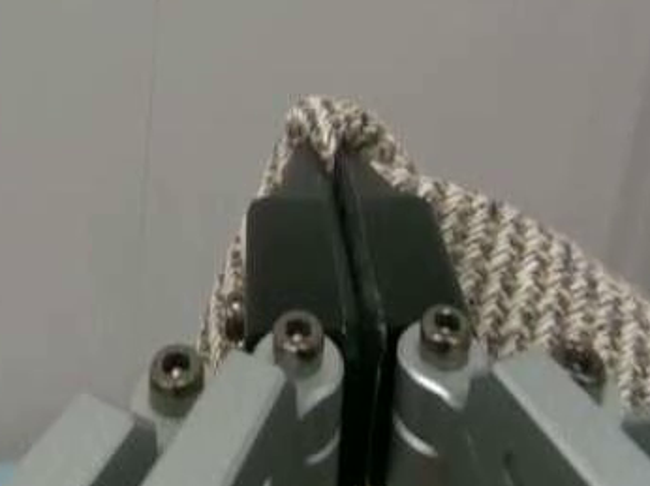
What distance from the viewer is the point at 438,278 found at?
4.16 inches

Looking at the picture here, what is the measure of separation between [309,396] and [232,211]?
624 millimetres

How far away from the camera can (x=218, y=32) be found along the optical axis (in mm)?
638

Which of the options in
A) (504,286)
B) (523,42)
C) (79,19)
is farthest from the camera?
(523,42)

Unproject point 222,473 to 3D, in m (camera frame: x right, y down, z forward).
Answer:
(-0.011, 0.019, 0.068)

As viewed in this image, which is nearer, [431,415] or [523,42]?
[431,415]

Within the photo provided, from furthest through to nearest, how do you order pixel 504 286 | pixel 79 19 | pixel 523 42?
pixel 523 42 → pixel 79 19 → pixel 504 286

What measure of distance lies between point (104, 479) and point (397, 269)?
55 millimetres

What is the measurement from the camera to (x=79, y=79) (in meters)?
0.592

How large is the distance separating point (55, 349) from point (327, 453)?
2.106 feet

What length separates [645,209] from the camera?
100.5 centimetres

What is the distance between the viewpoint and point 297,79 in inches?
27.25

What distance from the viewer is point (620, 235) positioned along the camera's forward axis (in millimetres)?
996

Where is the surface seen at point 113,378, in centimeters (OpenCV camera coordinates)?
(-24.6, 11.8, 69.9)

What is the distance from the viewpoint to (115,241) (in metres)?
0.654

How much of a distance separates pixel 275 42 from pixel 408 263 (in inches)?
23.24

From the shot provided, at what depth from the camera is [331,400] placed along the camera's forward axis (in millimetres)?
92

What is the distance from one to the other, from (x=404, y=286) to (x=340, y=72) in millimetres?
628

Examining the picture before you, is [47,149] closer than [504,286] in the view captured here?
No

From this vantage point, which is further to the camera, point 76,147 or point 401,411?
point 76,147

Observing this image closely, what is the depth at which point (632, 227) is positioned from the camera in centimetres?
100.1

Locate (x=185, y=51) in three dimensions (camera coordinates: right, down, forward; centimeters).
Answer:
(-14.9, -15.2, 62.9)

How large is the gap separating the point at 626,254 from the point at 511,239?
3.176 ft
